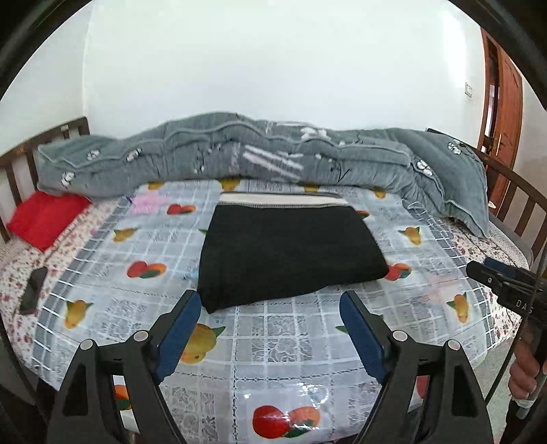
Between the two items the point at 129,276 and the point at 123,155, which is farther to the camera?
the point at 123,155

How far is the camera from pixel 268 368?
0.228 metres

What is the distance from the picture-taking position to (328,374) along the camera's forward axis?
0.222 m

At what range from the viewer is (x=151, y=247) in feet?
1.300

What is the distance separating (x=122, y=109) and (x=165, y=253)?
0.879 metres

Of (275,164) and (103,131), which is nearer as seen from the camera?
(275,164)

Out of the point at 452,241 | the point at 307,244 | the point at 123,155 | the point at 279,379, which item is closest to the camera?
the point at 279,379

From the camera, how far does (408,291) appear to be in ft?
1.046

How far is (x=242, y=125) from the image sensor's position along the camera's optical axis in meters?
0.572

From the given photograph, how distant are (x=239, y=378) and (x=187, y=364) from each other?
6.9 cm

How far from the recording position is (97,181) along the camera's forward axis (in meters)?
0.524

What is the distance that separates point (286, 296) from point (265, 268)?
0.058 metres

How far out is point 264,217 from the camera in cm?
44.8

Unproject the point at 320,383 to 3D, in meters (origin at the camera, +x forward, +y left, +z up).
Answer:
(0.213, -0.062, -0.185)

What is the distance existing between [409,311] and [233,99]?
0.916 metres

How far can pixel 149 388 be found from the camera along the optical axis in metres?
0.046

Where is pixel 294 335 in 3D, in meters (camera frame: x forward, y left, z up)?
(0.265, -0.032, -0.135)

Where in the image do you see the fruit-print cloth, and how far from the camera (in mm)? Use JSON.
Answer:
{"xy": [274, 342], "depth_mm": 256}
